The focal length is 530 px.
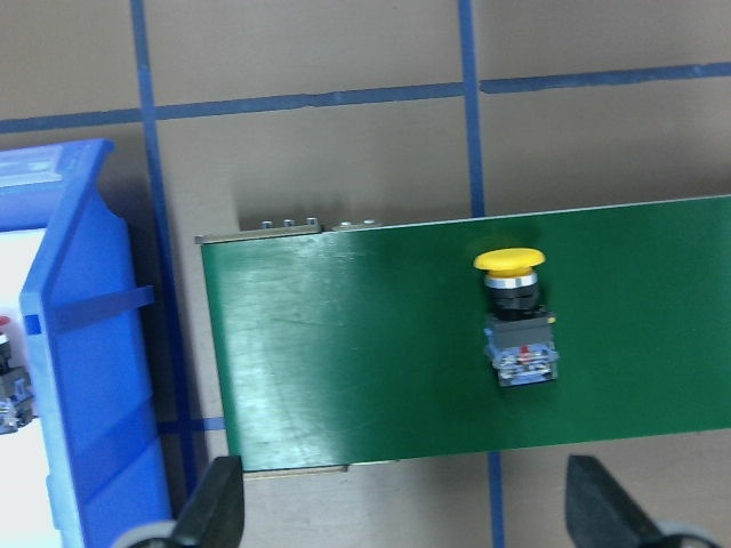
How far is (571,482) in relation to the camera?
0.141 metres

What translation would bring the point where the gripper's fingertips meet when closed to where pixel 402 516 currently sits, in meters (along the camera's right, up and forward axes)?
(0.015, -0.133, 0.260)

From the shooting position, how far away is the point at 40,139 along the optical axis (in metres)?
0.397

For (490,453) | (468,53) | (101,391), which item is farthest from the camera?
(490,453)

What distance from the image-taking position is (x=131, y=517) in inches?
13.95

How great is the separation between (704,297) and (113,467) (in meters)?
0.391

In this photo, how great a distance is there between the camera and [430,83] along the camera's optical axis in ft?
1.282

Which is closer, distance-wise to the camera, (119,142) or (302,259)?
(302,259)

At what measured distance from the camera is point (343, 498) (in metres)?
0.419

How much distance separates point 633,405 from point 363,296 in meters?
0.187

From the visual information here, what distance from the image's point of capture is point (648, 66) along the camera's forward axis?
0.388m

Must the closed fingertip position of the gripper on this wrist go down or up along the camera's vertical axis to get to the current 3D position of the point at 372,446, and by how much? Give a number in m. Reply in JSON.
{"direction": "down", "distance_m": 0.053}

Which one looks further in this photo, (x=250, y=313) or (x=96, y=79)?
(x=96, y=79)

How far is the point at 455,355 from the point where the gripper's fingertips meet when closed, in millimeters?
184

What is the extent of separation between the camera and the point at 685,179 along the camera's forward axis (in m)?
0.395

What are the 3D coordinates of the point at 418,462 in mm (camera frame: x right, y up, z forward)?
(39, -147, 416)

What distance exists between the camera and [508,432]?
341 millimetres

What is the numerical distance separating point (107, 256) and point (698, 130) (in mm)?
433

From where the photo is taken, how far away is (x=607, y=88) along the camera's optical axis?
0.390m

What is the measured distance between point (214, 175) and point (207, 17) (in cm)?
11.4

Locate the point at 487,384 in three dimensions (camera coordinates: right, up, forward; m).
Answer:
(0.076, -0.069, 0.340)

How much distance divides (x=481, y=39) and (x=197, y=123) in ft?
0.718

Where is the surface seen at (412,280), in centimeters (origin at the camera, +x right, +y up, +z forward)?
(2.8, -0.3, 33.5)

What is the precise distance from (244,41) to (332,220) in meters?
0.146

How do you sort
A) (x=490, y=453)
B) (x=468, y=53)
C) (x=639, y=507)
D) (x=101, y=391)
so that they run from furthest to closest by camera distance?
(x=490, y=453), (x=468, y=53), (x=101, y=391), (x=639, y=507)

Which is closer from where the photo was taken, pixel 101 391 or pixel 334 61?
pixel 101 391

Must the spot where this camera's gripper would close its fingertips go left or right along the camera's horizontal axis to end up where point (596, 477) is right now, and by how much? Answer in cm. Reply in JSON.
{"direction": "right", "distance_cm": 4.3}
